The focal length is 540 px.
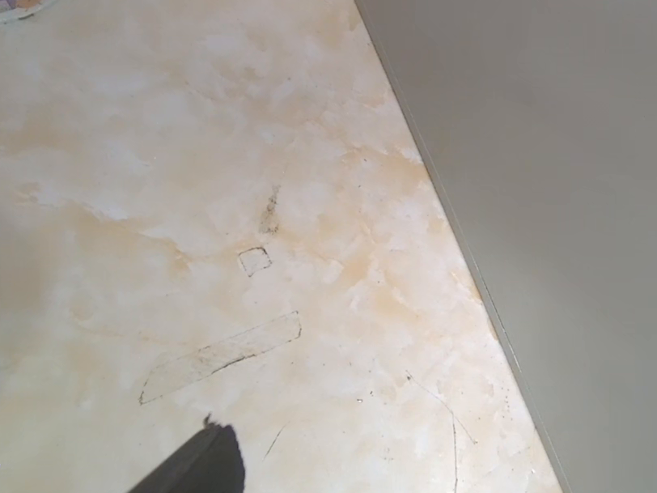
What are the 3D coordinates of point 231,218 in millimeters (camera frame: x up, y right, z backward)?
(15, -43, -287)

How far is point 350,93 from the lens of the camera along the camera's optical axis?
0.304 m

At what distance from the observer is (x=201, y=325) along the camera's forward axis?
0.281 meters

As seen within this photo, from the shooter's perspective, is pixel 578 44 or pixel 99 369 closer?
pixel 578 44

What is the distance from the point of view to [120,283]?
0.275m

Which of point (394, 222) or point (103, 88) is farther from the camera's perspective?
point (394, 222)

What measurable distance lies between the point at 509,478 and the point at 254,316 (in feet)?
0.538

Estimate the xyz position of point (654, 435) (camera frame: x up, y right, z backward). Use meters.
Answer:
(-0.077, 0.138, -0.219)

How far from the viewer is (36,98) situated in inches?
10.70

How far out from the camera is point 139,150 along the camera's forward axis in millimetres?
279

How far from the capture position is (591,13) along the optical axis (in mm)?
156

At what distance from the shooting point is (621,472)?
253 millimetres

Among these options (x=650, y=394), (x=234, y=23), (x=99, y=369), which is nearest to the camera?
(x=650, y=394)

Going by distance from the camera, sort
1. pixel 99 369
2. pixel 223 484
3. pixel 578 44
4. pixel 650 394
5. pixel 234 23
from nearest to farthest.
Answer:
pixel 223 484 < pixel 578 44 < pixel 650 394 < pixel 99 369 < pixel 234 23

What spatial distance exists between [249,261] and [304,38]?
0.114m

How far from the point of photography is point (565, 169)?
20.0 centimetres

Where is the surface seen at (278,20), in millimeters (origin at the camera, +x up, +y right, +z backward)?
(114, -26, -298)

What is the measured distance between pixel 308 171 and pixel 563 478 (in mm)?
216

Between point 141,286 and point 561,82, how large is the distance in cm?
19.9

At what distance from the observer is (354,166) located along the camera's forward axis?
0.302 meters

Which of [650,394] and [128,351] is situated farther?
[128,351]

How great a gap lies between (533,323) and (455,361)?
0.177 ft

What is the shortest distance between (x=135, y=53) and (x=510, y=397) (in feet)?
0.845
